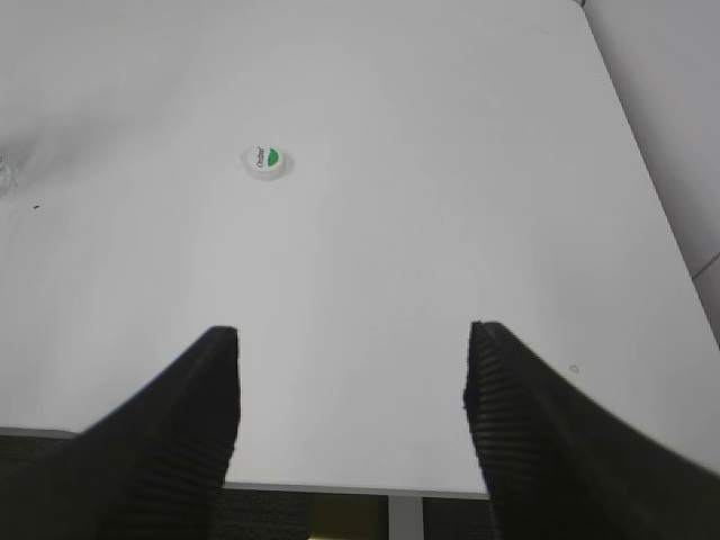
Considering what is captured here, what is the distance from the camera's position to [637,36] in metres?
0.582

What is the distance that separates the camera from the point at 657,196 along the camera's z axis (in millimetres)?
490

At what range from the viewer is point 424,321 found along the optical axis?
38.9 centimetres

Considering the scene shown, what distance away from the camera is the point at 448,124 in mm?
515

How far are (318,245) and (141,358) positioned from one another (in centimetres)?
14.4

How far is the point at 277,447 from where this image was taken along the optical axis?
32.8 centimetres

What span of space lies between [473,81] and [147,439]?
537mm

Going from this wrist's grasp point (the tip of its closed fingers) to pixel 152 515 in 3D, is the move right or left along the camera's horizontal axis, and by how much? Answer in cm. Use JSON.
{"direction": "left", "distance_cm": 2.6}

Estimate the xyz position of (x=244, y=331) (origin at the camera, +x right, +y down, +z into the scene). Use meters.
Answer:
(-0.079, 0.055, 0.368)

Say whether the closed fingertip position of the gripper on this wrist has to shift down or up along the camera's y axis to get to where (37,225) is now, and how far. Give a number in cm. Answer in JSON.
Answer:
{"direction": "up", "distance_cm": 4.2}

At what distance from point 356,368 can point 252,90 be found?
0.286 m

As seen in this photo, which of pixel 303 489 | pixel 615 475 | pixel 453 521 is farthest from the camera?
pixel 453 521

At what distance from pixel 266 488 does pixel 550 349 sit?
0.691 feet

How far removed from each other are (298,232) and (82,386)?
0.577 feet

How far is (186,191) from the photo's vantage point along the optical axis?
17.01 inches

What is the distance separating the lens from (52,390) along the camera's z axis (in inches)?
13.06

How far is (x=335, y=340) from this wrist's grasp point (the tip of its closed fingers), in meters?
0.255

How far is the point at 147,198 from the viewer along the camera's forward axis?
0.424m

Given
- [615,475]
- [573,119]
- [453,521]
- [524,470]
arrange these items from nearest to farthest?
[615,475] < [524,470] < [573,119] < [453,521]

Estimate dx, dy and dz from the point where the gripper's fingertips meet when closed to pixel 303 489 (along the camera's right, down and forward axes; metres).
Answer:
(-0.034, 0.114, 0.202)

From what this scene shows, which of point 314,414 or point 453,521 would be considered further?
point 453,521

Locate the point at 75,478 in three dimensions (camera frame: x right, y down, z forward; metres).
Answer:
(-0.035, 0.028, 0.067)

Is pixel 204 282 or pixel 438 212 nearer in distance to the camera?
pixel 204 282

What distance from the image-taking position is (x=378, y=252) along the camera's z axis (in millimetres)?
419

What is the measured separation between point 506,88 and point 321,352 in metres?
0.344

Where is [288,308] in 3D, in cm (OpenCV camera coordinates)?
(-5.2, 4.1, 38.2)

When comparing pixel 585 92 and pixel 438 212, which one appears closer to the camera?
pixel 438 212
